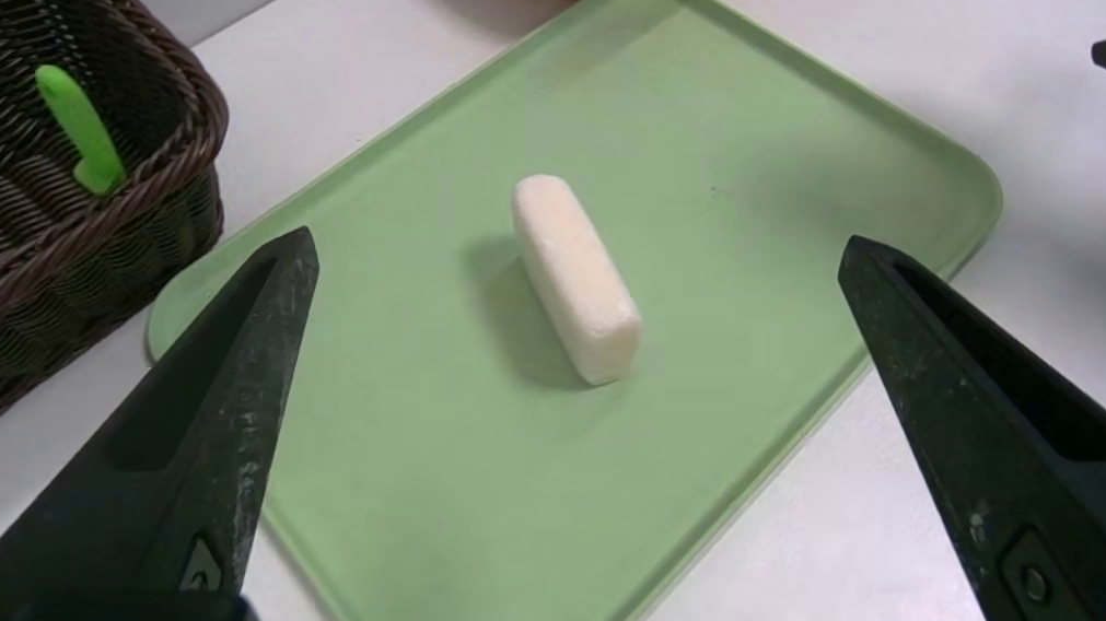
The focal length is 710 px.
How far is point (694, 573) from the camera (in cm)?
28.8
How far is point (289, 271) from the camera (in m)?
0.109
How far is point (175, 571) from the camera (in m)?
0.069
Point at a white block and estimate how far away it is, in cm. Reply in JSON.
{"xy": [571, 269], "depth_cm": 29.1}
